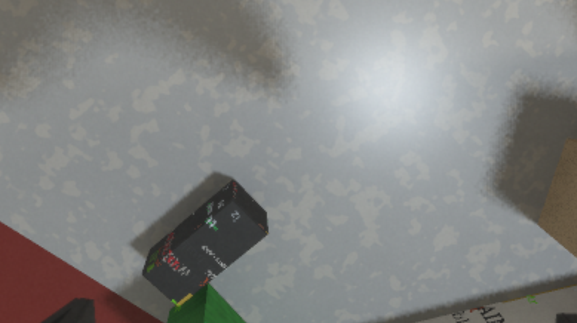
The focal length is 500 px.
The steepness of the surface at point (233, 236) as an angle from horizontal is 0 deg.
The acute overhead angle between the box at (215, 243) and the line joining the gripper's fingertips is 42 deg.
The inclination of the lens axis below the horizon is 69 deg.
